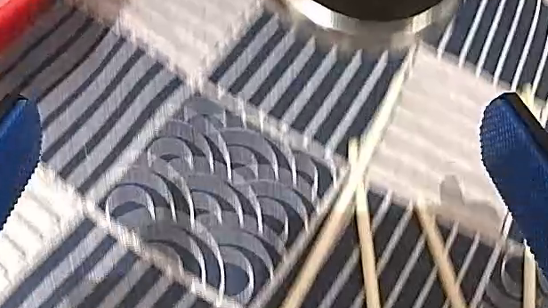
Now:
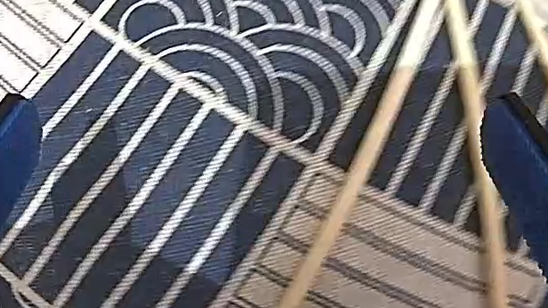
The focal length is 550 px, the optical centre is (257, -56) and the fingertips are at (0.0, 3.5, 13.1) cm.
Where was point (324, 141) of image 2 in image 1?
[254, 301]
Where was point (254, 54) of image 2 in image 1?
[205, 236]
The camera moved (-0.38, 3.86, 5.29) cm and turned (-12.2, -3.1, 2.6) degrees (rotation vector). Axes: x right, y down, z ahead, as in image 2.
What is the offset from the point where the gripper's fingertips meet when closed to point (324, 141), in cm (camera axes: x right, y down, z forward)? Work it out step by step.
In image 1: (254, 301)
Lens distortion: large, but it mostly cancels out here
With the camera's turn undone = (254, 301) rotated by (12.2, 3.1, -2.6) degrees = (295, 152)
Disparity in x = 295 − 324 = -29 px
Pixels from centre = 295 − 257 = 38 px
Depth = (focal length × move right − pixels from centre × move ahead) ÷ disparity = (550 × (-0.38) − 38 × 5.29) ÷ (-29) = (-209 − 201.02) ÷ (-29) = -410.02 ÷ (-29) = 14.1 cm
Right of the camera ≈ 1.8 cm
Down from the camera ≈ 5.3 cm
Offset = (right, down, depth) − fingertips = (1.8, 5.3, 14.1) − (0.0, 3.5, 13.1) = (1.8, 1.8, 1.0) cm
Would closing now pinch that exact spot? no
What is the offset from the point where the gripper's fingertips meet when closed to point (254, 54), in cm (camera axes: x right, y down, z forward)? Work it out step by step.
In image 1: (205, 236)
Lens distortion: too large to triangulate
Estimated depth ≈ 15.2 cm
Right of the camera = (x − centre x) × depth ÷ focal length = (254 − 257) × 15.2 ÷ 550 = -0.1 cm
Down from the camera = (y − centre y) × depth ÷ focal length = (54 − (-56)) × 15.2 ÷ 550 = 3.0 cm
Offset = (right, down, depth) − fingertips = (-0.1, 3.0, 15.2) − (0.0, 3.5, 13.1) = (-0.1, -0.5, 2.1) cm
Would closing now pinch that exact spot? no
